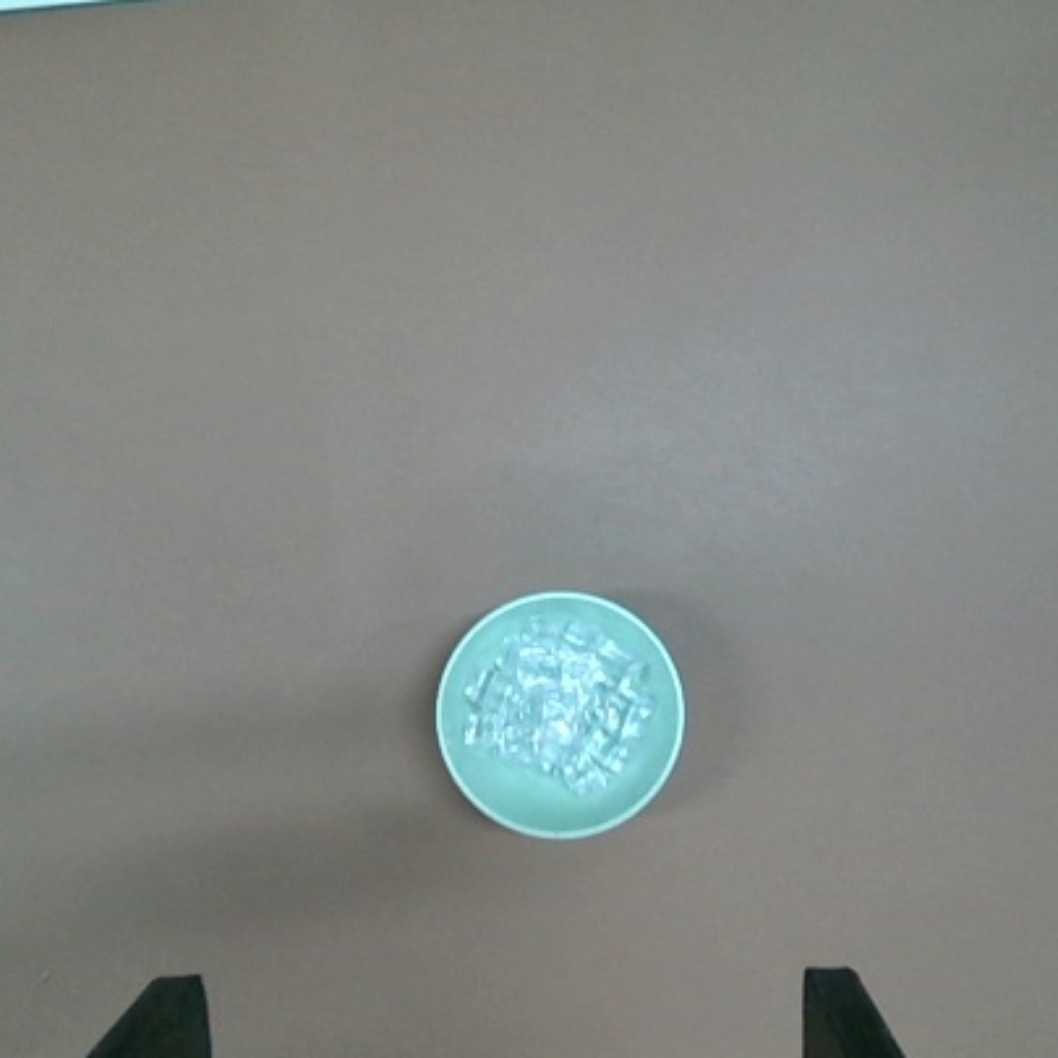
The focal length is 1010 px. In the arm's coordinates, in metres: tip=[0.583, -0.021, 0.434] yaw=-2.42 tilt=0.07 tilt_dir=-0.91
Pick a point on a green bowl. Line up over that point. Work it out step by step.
Green bowl: at (510, 795)
Going straight down, the gripper lands at: (544, 695)
Error right in the picture ≈ -0.020 m
Error up in the picture ≈ -0.056 m
Picture right, in the arm's axes = (cos(yaw), sin(yaw)) = (cos(-2.42), sin(-2.42)) = (-0.751, -0.661)
Picture up, in the arm's axes = (-sin(yaw), cos(yaw)) = (0.661, -0.751)
Move = error right × picture right + error up × picture up = -0.020 × (-0.751, -0.661) + (-0.056) × (0.661, -0.751) = (-0.022, 0.055) m
New position = tip + move = (0.583, -0.021) + (-0.022, 0.055) = (0.561, 0.034) m
Distance to move = √((-0.022)² + 0.055²) = 0.059 m
Lined up already (within 0.02 m)? 0.059 ≥ 0.02, so no
